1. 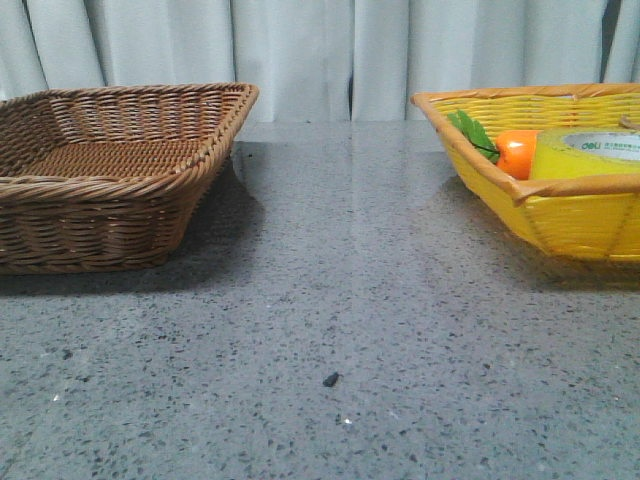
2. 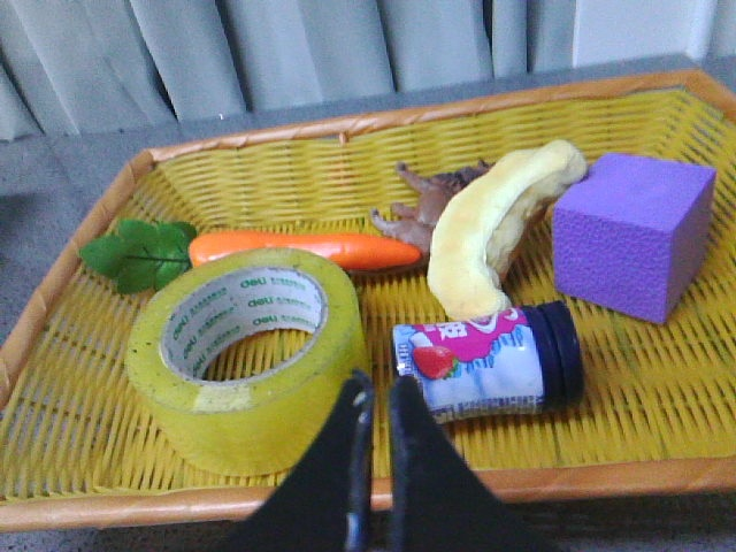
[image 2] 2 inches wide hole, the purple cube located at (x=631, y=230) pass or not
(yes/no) No.
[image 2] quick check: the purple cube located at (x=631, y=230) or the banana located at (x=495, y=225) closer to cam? The purple cube.
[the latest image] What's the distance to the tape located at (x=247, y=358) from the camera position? About 12.7 inches.
